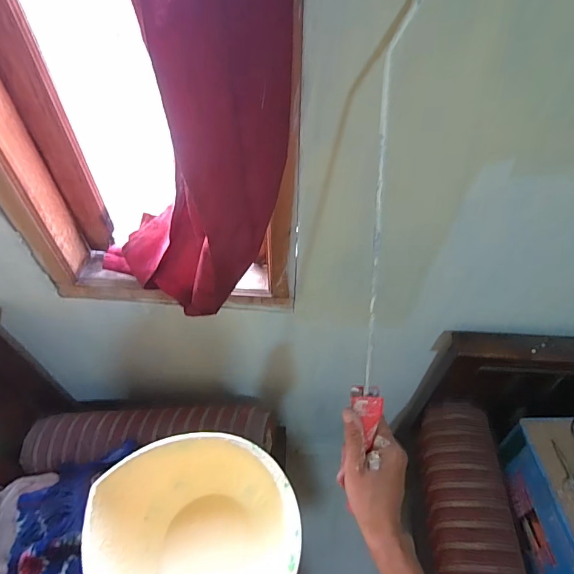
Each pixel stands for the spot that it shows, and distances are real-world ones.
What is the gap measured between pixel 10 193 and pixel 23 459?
0.67 metres

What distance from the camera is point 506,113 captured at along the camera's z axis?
1.633 ft

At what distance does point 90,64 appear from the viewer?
2.063 feet

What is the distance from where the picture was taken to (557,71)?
45.7cm

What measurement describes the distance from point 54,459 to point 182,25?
3.241 feet

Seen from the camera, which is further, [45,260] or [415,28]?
[45,260]

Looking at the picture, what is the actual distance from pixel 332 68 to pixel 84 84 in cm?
41.7

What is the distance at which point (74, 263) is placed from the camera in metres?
0.79

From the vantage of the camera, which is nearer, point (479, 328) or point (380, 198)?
point (380, 198)

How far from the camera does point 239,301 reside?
82.1cm

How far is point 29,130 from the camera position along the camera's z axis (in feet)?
2.12

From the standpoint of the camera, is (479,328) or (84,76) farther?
(479,328)

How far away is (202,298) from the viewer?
612 millimetres

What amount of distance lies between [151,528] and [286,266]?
0.44 meters

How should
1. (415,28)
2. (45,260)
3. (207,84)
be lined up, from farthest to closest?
1. (45,260)
2. (415,28)
3. (207,84)

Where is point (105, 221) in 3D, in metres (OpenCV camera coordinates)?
(-0.357, -0.130, 0.793)

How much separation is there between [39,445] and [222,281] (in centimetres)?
75.3

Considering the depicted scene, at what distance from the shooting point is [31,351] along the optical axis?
99.2 cm

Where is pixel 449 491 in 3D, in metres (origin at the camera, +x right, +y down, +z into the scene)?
(0.374, 0.468, 0.900)

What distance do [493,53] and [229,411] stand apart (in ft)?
2.81

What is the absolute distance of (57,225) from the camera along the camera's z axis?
2.399 feet

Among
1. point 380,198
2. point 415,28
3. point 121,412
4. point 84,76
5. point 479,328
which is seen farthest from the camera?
point 121,412

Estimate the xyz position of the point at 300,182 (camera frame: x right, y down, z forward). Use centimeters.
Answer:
(2.0, -15.3, 58.3)
